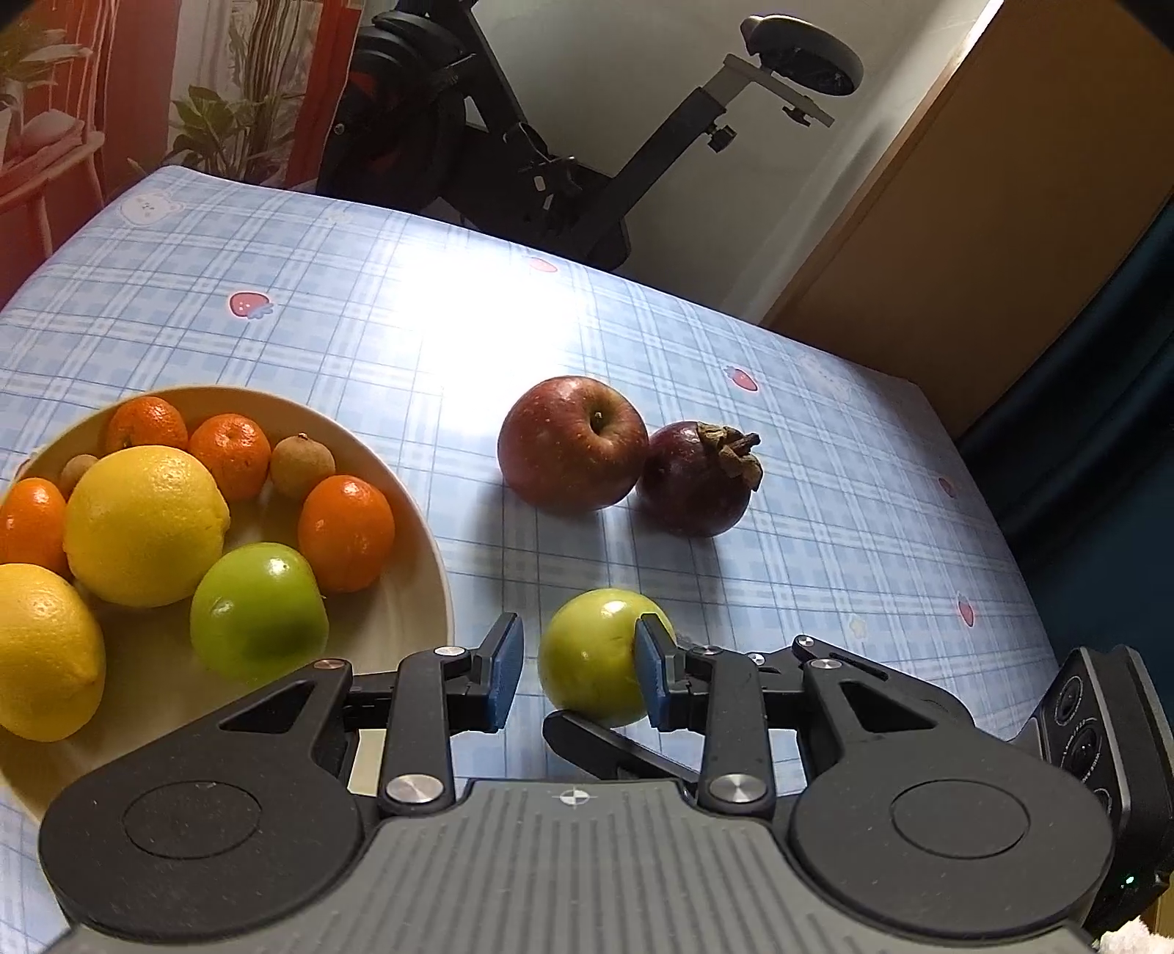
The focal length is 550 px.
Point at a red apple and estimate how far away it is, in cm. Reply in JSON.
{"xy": [571, 445], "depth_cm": 22.4}
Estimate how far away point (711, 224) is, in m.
1.136
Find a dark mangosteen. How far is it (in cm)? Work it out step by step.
Position in the image: (697, 478)
Endpoints: (685, 535), (715, 424)
Apparent size = sqrt((715 - 685)^2 + (535 - 424)^2) = 115 px
Real size: about 5.7 cm
Depth = focal length * real size / apparent size = 550 * 5.7 / 115 = 27.3 cm
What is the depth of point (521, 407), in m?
0.232
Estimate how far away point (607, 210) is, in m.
0.905
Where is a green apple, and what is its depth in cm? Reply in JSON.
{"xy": [591, 661], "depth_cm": 15.7}
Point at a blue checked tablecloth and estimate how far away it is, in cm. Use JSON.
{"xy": [366, 316], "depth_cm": 29.5}
